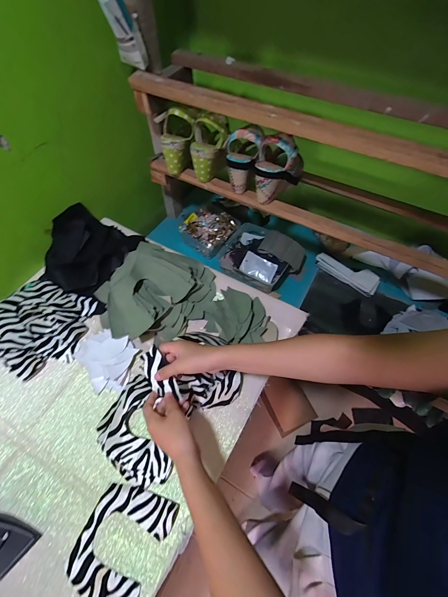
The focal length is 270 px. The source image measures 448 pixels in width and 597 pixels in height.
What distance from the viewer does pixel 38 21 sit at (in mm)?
509

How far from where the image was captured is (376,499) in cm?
34.2

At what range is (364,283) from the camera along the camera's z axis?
0.810 metres

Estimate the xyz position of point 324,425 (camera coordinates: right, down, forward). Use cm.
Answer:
(44.0, 56.0, 119.9)

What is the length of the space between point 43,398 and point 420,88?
1.053 metres

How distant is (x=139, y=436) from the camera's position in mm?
492

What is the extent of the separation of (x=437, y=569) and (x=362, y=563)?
0.277ft

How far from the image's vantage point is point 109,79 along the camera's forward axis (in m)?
0.648

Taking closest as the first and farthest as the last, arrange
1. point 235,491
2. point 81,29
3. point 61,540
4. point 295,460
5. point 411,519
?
point 411,519 < point 61,540 < point 81,29 < point 295,460 < point 235,491

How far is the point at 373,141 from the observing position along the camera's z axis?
465 millimetres

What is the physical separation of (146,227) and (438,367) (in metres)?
0.925

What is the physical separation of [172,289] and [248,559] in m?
0.455

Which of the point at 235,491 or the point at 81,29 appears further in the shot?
the point at 235,491

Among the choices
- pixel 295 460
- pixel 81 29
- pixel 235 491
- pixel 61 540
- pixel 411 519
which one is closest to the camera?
pixel 411 519

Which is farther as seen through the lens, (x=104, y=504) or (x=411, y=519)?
(x=104, y=504)

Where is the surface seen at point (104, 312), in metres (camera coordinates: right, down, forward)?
(-0.276, 0.032, 0.629)

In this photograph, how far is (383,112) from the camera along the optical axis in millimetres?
555

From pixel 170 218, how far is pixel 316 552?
0.964 m

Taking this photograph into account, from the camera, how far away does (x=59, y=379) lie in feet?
1.791

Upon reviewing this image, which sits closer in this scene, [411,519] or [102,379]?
[411,519]

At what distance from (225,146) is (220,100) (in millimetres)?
103

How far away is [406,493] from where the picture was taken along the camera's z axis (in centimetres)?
32.3

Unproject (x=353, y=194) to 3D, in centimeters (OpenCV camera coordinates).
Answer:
(33.8, -27.2, 71.0)
